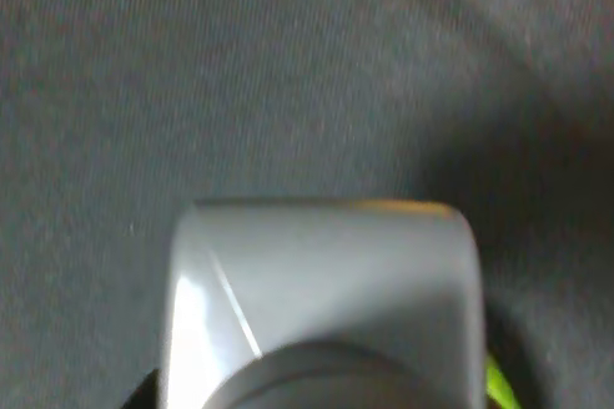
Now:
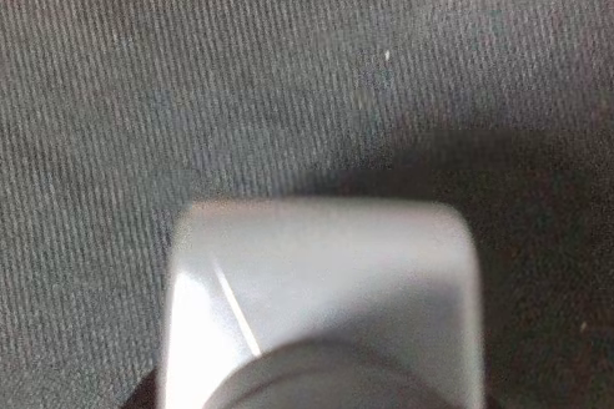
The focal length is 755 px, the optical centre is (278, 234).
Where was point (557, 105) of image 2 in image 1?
out of view
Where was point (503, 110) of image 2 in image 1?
out of view
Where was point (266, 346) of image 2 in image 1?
moved
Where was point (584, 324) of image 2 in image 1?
out of view
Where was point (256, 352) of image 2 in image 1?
moved
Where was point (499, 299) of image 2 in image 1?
out of view
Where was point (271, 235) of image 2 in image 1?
moved
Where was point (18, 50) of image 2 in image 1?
[582, 40]
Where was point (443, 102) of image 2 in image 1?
out of view
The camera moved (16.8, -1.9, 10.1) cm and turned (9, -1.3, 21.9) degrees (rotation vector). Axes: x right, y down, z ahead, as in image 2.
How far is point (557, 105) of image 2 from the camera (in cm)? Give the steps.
Match in image 1: out of view, so can't triangulate
Depth by eye ≈ 19.8 cm
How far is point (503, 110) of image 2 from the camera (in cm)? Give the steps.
Match in image 1: out of view, so can't triangulate
Depth by eye ≈ 19.9 cm
